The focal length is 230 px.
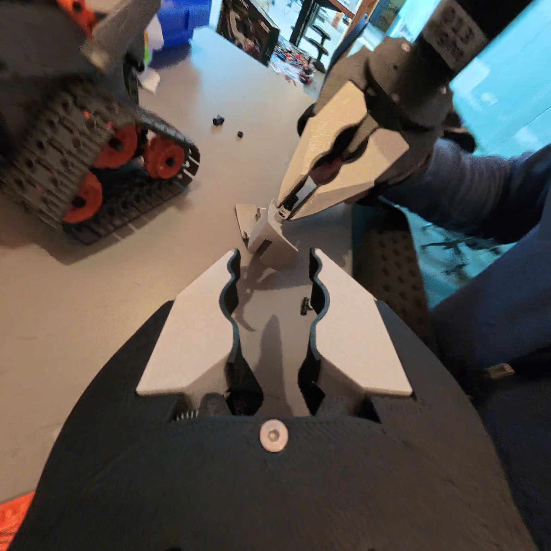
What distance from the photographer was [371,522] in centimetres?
3.9

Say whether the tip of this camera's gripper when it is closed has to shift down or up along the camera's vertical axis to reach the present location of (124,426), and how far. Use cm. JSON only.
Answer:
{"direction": "down", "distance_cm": 5.1}

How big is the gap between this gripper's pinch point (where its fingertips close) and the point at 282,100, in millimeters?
385

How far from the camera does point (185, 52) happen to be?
340 mm

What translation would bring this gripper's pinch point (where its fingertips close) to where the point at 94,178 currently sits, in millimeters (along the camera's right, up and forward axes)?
(-121, 49, 3)

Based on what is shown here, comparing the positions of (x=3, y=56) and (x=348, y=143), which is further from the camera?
(x=348, y=143)

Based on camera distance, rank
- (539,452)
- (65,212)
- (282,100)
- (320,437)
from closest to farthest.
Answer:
(320,437) → (65,212) → (539,452) → (282,100)

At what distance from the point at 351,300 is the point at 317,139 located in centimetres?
11.7

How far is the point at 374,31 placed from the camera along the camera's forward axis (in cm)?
433.7

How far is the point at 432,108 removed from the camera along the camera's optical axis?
167 millimetres

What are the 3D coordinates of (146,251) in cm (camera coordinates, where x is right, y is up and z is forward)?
(-10.1, 1.9, 18.1)

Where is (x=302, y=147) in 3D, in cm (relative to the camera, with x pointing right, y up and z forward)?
(1.8, 8.5, 15.4)

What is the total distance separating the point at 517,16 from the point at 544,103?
3133 millimetres

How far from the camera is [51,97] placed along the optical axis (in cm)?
12.1

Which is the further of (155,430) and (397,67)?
(397,67)

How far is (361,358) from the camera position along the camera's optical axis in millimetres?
70

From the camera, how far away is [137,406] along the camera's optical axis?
58mm

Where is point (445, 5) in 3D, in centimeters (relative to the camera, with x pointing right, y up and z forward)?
(10.4, 16.5, 14.1)

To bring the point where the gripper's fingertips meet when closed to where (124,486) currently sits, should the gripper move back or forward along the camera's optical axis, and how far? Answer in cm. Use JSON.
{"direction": "back", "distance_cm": 10.9}

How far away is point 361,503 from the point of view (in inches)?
1.59

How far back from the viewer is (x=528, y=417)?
163 mm

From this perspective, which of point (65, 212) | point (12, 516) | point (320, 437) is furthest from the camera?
point (65, 212)

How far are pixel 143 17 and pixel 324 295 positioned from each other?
0.537 ft

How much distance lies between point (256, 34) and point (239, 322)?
1.682m

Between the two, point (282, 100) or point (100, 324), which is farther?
point (282, 100)

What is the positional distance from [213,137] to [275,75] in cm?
27.8

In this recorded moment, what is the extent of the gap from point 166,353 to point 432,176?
1.096 ft
